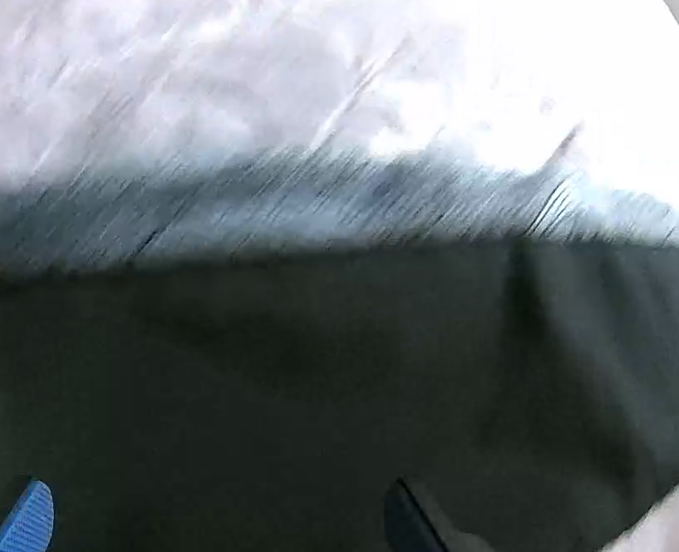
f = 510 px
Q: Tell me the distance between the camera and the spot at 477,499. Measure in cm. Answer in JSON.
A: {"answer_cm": 16.4}
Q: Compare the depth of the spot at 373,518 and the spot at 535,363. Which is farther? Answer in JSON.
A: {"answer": "spot at 535,363"}
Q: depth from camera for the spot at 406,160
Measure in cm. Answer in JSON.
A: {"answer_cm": 21.1}
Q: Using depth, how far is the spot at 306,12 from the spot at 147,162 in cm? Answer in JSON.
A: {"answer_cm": 12.2}
